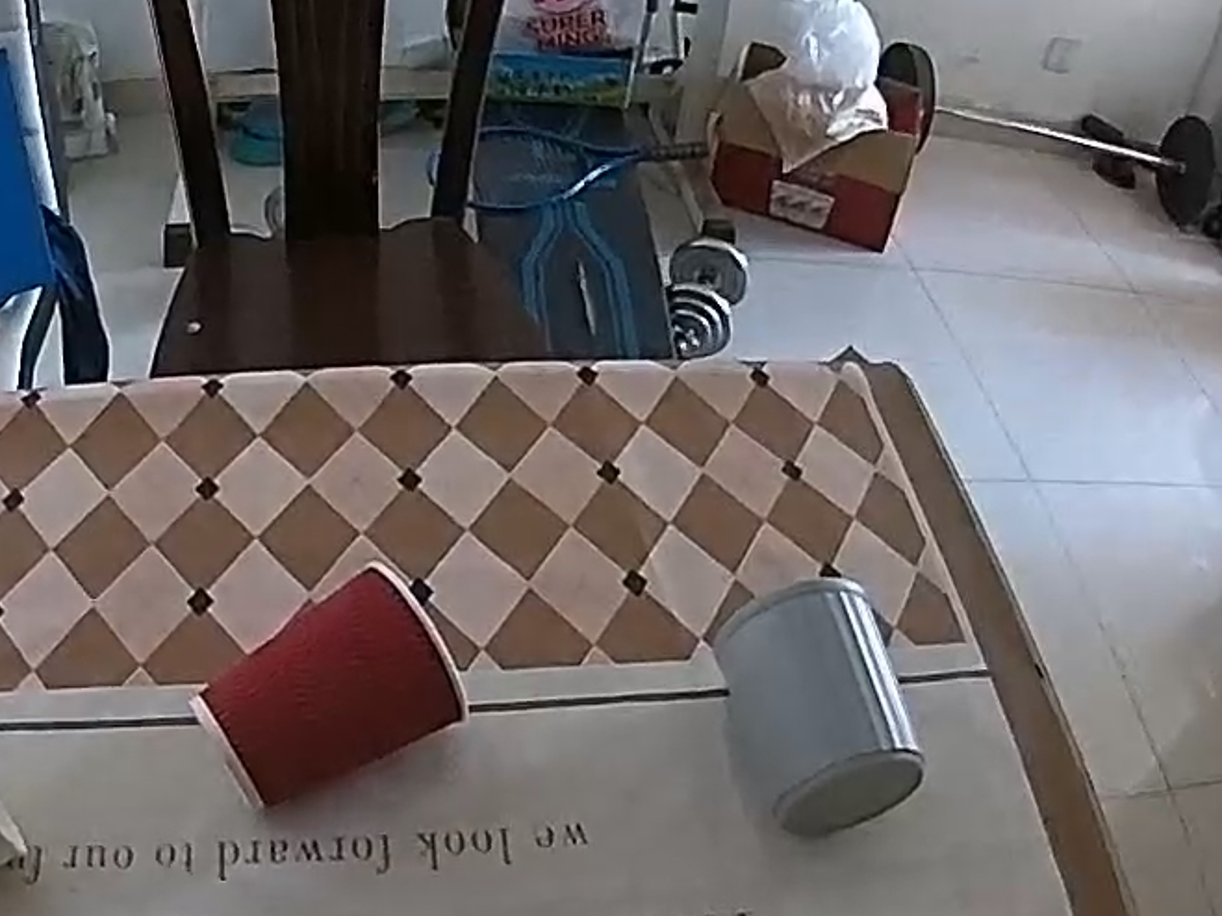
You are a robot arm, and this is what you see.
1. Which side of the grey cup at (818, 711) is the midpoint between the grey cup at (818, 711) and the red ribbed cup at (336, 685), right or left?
left
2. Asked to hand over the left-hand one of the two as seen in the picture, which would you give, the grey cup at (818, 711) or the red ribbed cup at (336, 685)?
the red ribbed cup
